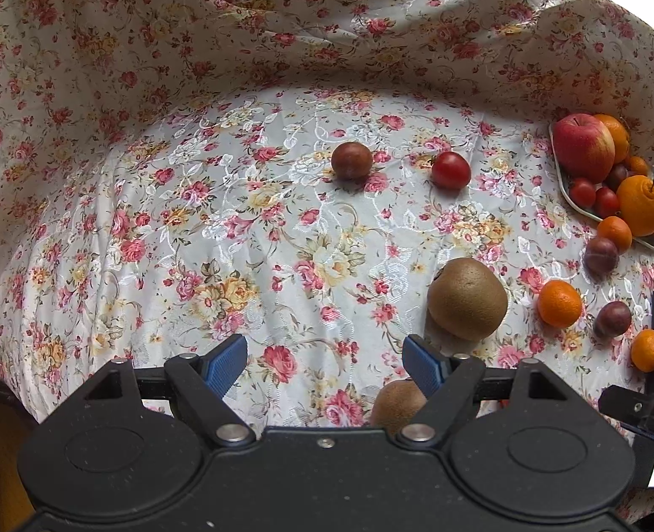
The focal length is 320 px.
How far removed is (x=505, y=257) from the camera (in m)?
0.23

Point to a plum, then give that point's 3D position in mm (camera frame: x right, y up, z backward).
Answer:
(352, 160), at (20, 84, -243)

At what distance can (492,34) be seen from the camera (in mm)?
231

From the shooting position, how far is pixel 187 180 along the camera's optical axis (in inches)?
10.99

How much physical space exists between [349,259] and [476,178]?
147 millimetres

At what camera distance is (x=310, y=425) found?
0.19 meters

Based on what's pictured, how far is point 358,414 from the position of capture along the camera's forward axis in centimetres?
19.2

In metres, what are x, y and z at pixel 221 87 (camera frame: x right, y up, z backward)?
(-0.134, 0.227, -0.340)

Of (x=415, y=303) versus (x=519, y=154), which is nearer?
(x=415, y=303)

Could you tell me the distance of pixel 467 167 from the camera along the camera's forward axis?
243 millimetres

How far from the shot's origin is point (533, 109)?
11.50 inches

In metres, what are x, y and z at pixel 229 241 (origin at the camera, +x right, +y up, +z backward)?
(-0.079, 0.020, -0.246)

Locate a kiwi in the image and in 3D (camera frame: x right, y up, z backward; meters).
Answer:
(468, 298), at (0.087, -0.020, -0.179)

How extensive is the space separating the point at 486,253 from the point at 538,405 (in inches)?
7.60

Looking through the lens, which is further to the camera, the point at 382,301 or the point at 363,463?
the point at 382,301

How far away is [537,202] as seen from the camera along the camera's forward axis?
9.88 inches

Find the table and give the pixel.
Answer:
[282,45]

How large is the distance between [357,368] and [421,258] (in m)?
0.10

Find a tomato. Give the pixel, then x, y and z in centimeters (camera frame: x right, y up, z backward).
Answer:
(451, 170), at (10.4, 8.0, -24.1)

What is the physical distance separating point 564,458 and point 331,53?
1.233 feet

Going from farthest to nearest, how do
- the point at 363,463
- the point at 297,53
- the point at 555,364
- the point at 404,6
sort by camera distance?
the point at 297,53 → the point at 404,6 → the point at 555,364 → the point at 363,463
